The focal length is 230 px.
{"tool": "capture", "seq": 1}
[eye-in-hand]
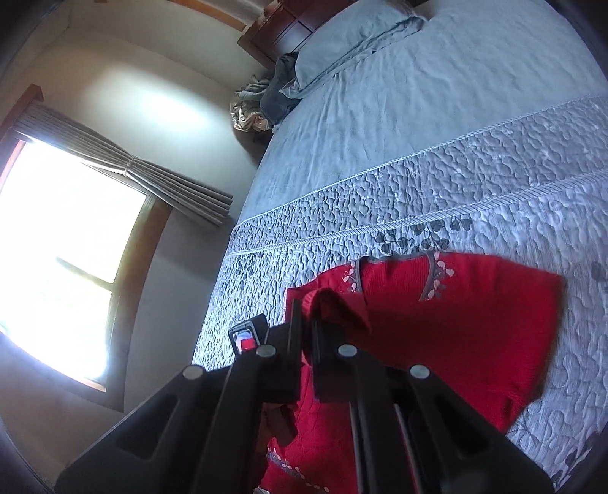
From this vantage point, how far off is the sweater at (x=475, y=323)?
22.3 centimeters
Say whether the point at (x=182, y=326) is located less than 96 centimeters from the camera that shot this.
no
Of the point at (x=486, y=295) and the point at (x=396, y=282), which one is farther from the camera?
the point at (x=396, y=282)
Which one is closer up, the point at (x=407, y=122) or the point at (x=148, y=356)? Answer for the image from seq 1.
the point at (x=407, y=122)
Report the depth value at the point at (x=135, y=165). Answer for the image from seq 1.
105.5 centimeters
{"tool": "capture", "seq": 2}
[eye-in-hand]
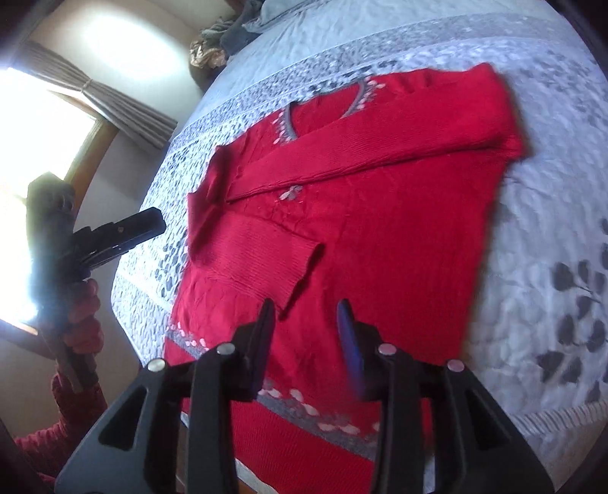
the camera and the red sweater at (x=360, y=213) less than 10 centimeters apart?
no
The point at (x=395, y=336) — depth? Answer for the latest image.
14.9 centimeters
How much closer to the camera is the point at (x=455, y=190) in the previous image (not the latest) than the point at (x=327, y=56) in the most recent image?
7.7 centimeters
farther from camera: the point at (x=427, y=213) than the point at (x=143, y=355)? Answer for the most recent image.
no
